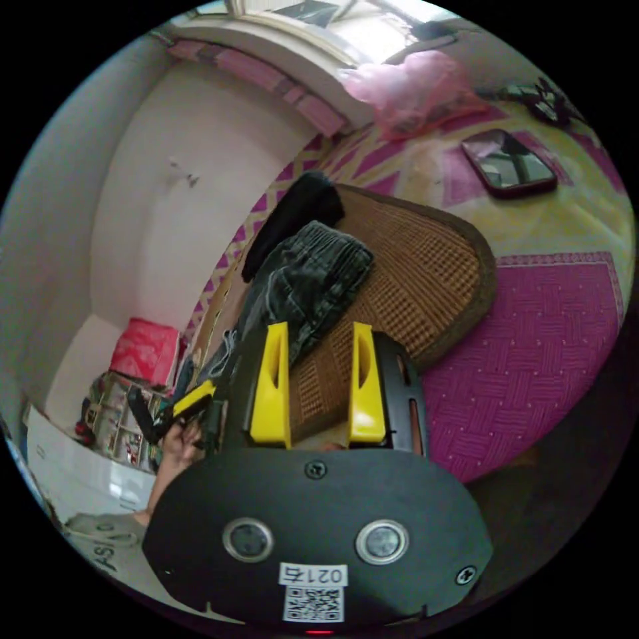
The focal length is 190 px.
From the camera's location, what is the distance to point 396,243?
0.215 meters

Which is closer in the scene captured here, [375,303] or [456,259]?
[456,259]

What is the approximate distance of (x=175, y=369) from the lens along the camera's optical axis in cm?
227.9

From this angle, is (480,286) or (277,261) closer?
(480,286)

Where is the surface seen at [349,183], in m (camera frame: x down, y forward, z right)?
(-0.417, 0.472, 0.084)

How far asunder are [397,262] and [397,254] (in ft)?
0.042

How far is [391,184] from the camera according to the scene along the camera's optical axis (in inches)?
11.83

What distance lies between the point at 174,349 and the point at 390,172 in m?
3.232

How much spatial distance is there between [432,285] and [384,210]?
18.1 cm

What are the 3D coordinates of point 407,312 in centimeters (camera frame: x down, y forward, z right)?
(-1.0, 16.7, 8.1)

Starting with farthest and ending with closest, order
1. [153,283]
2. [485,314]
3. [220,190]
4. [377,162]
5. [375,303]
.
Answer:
[153,283] → [220,190] → [377,162] → [375,303] → [485,314]

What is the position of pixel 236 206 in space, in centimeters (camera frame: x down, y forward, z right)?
(-120.6, 161.7, -87.9)

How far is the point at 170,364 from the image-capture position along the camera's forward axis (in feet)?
7.253

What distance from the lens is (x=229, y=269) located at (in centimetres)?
200.7

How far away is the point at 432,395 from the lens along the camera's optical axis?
12.7 centimetres

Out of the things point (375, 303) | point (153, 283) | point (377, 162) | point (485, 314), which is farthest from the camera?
point (153, 283)

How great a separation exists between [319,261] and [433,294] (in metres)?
0.167

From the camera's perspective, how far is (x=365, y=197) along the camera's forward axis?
33.2 centimetres

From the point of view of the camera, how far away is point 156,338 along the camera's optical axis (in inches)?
87.74

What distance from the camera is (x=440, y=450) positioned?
10.2 centimetres

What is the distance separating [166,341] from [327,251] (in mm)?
3184

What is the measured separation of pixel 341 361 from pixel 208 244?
2.277 meters

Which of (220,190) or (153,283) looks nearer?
(220,190)
